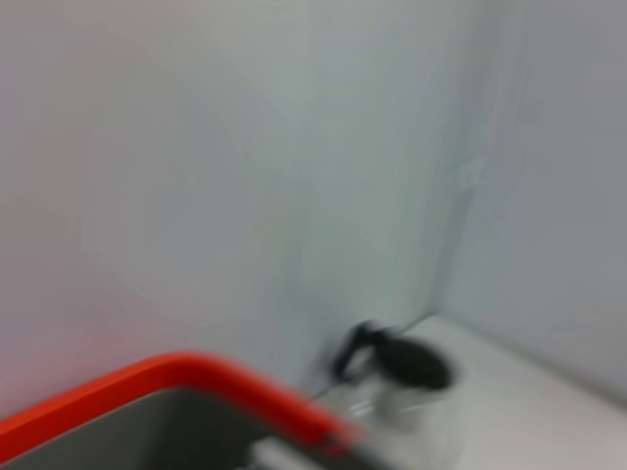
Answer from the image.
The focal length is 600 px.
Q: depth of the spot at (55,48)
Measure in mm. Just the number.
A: 292
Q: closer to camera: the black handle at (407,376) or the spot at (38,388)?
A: spot at (38,388)
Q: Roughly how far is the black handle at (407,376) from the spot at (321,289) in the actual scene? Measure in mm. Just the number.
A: 118
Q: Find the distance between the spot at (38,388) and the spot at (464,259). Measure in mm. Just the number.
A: 610
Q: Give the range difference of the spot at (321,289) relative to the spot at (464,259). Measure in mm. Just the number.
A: -241
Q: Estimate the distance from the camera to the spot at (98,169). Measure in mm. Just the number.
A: 336
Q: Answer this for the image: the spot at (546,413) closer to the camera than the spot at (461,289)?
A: Yes.
